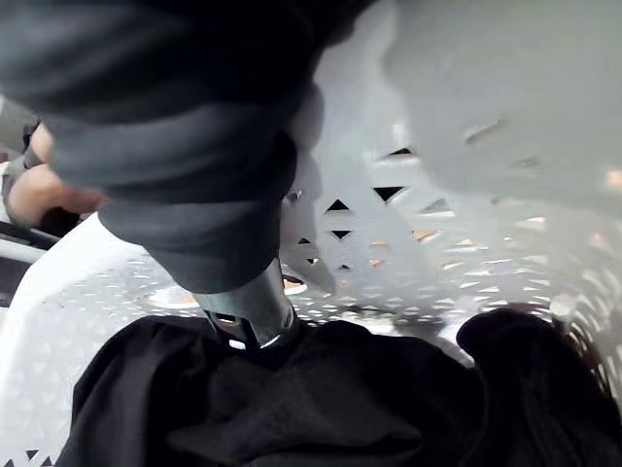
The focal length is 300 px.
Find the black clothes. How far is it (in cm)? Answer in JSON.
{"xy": [291, 399], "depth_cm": 10.9}
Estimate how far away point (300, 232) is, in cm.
9.1
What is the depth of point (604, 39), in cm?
4.0
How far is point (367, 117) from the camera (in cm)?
6.3
